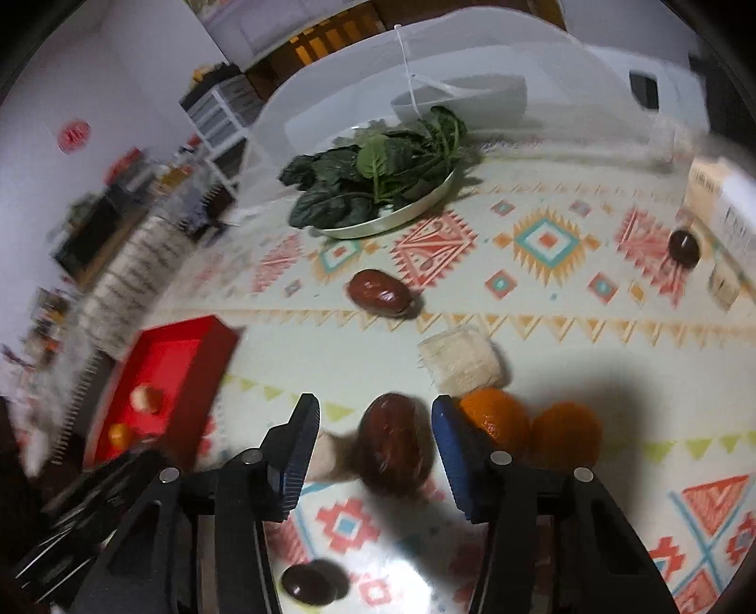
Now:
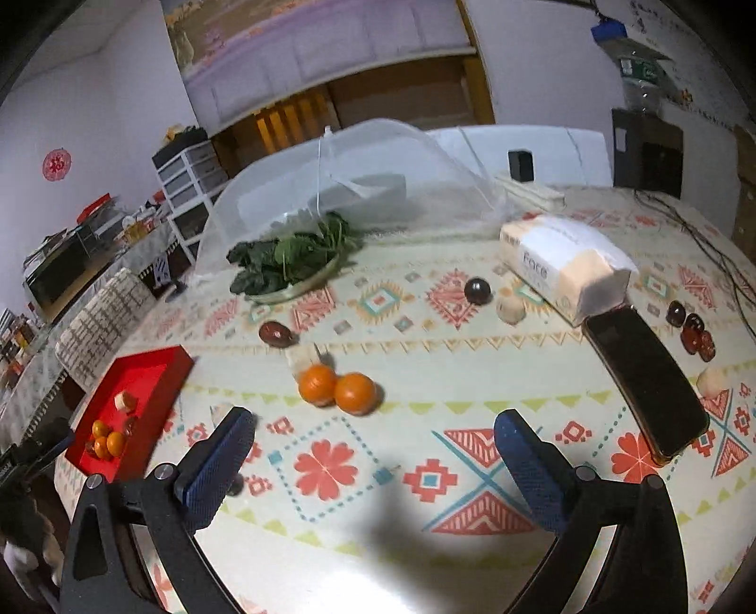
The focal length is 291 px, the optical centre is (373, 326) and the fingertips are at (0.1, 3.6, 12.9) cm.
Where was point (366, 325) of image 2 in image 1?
[542, 282]
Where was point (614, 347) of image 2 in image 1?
out of view
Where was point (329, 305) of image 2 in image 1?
[461, 243]
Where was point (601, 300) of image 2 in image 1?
out of view
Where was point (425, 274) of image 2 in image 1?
[598, 207]
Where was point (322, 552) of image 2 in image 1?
out of view
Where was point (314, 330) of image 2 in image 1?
[449, 287]
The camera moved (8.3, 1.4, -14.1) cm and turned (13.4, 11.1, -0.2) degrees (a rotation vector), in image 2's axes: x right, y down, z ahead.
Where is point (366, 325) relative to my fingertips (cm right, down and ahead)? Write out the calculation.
Same point in image 1: (542, 282)
Lens distortion: too large to triangulate
Depth by eye ≈ 32.3 cm
Right of the camera = (x - centre x) · depth / focal length = (366 - 373) · 32.3 / 291 = -0.8 cm
Down from the camera = (y - centre y) · depth / focal length = (325 - 326) · 32.3 / 291 = -0.1 cm
Offset = (right, down, depth) - fingertips = (-0.8, -0.1, 32.3) - (0.1, 3.6, 12.9) = (-0.9, -3.7, 19.4) cm
Between the fingers? no
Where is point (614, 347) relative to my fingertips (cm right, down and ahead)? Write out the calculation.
Same point in image 1: out of view, so can't triangulate
Depth by eye ≈ 19.0 cm
Right of the camera ≈ 21.3 cm
Down from the camera ≈ 1.9 cm
Offset = (right, down, depth) - fingertips = (21.3, 1.9, 19.0) - (0.1, 3.6, 12.9) = (21.2, -1.7, 6.1) cm
Between the fingers? no
